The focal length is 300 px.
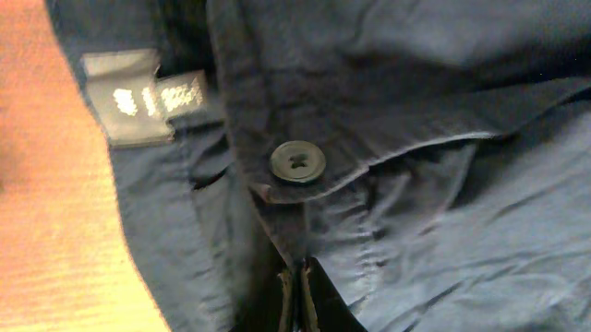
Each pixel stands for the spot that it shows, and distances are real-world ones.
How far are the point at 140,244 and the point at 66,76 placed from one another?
0.088 metres

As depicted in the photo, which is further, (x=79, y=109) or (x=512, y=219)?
(x=512, y=219)

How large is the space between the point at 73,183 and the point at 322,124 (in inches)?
5.00

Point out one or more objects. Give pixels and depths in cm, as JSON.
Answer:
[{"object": "dark button", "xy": [297, 163], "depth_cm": 15.0}]

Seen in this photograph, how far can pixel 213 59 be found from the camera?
0.447 feet

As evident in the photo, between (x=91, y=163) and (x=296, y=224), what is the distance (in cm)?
10.6

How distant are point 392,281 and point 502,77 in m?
0.135

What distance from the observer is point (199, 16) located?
130mm

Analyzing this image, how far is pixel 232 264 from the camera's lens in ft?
0.546

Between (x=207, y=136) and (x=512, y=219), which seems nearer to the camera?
(x=207, y=136)

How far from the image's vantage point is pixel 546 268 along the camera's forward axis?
21.0cm

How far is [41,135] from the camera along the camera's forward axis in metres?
0.136

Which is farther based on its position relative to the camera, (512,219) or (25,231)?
(512,219)

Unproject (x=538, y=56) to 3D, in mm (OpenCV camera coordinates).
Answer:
(132, -60, 163)

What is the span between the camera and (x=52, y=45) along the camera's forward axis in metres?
0.124

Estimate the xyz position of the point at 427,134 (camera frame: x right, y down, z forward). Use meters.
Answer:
(0.067, -0.017, 0.157)

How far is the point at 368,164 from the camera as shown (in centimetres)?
15.7

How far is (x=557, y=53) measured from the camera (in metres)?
0.163
